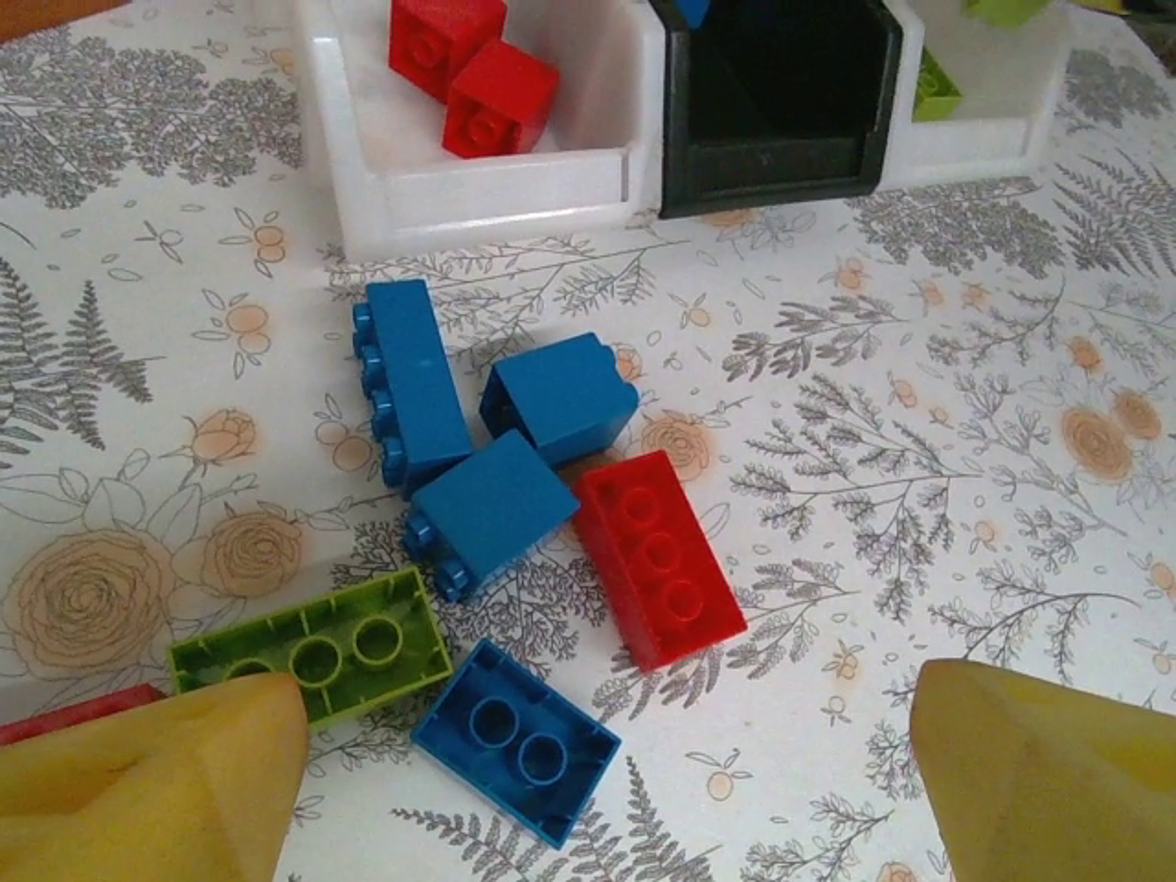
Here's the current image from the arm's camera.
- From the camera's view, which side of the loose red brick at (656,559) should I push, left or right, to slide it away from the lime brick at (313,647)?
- left
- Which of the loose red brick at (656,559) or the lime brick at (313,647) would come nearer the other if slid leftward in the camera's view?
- the loose red brick
